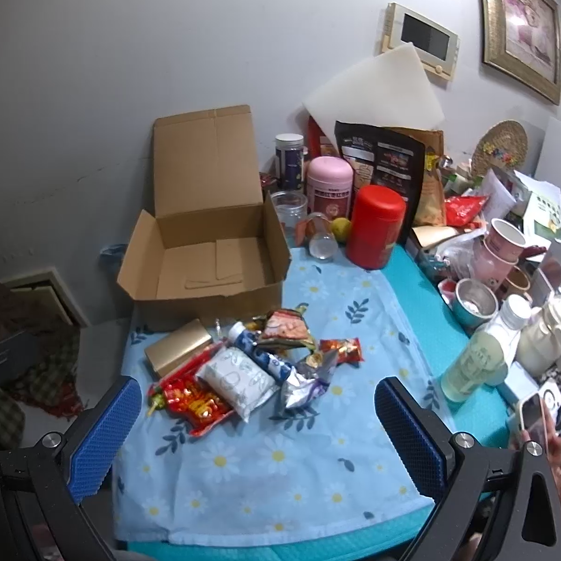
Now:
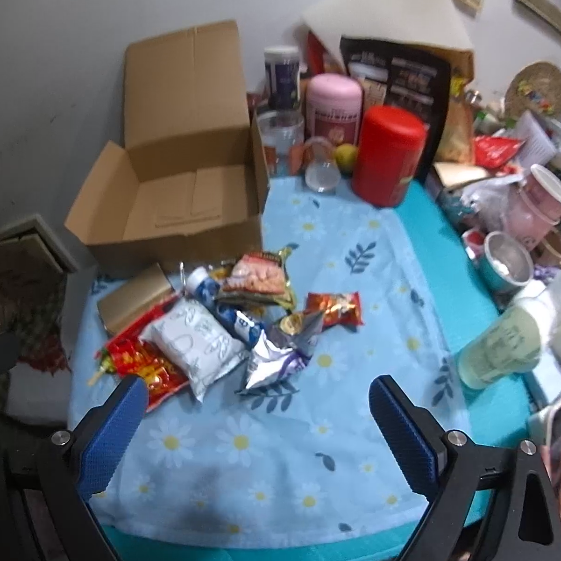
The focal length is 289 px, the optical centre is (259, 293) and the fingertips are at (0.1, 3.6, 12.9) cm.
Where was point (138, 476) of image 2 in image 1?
[190, 492]
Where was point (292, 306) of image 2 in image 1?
[314, 347]
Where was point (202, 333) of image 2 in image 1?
[245, 371]
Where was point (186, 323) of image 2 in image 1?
[233, 364]
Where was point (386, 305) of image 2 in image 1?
[380, 346]
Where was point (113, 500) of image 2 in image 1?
[168, 515]
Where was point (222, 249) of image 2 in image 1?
[251, 307]
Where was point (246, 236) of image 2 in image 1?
[270, 297]
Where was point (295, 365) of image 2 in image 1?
[318, 391]
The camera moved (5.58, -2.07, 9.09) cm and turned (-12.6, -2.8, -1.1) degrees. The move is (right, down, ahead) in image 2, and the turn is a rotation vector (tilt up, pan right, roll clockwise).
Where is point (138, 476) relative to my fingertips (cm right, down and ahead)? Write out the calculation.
Same point in image 1: (190, 492)
Lens distortion: too large to triangulate
Depth by eye ≈ 24.0 cm
Right of the camera ≈ -12.7 cm
Down from the camera ≈ 19.3 cm
From the fingertips = (right, down, depth) − fingertips = (-12.7, 19.3, 24.0) − (0.1, 3.6, 12.9) = (-12.8, 15.7, 11.1) cm
Would closing now pinch that exact spot? no
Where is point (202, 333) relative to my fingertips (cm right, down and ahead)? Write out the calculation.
Same point in image 1: (245, 371)
Lens distortion: small
Without the rotation = (245, 371) rotated by (12.6, 2.8, 1.1) degrees = (259, 305)
Parallax in x = 259 − 202 = 57 px
Pixels from centre = 259 − 259 = 0 px
Depth = (focal length × move right − pixels from centre × move ahead) ÷ parallax = (289 × 5.58 − 0 × 9.09) ÷ 57 = (1612.62 − 0) ÷ 57 = 1612.62 ÷ 57 = 28.3 cm
Right of the camera ≈ -5.7 cm
Down from the camera ≈ 4.0 cm
From the fingertips = (right, down, depth) − fingertips = (-5.7, 4.0, 28.3) − (0.1, 3.6, 12.9) = (-5.8, 0.4, 15.4) cm
Would closing now pinch that exact spot? no
